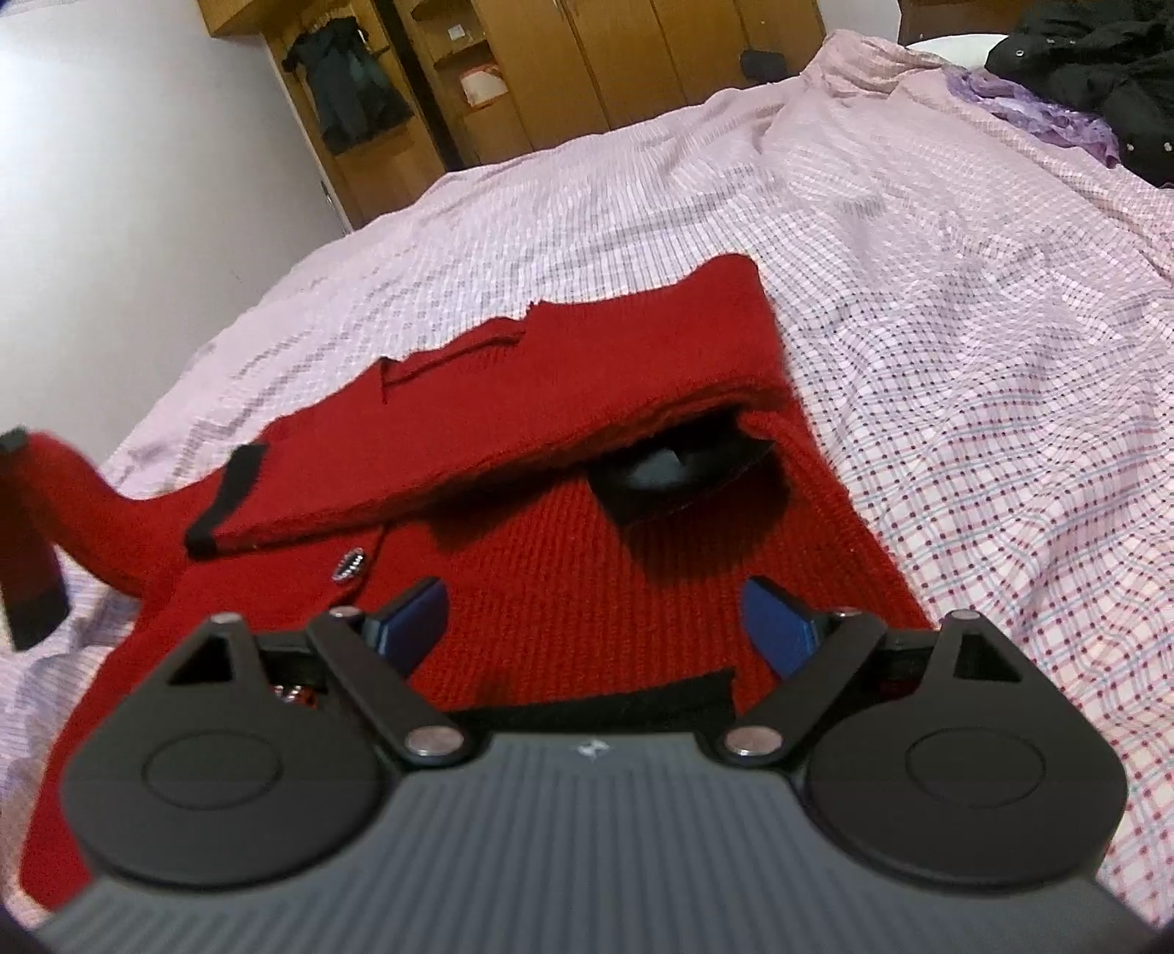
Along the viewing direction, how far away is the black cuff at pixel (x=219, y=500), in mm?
347 mm
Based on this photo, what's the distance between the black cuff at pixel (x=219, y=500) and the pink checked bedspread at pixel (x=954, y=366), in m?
0.475 m
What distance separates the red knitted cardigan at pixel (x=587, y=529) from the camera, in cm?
20.7 cm
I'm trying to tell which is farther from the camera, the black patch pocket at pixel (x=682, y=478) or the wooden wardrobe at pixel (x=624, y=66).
the wooden wardrobe
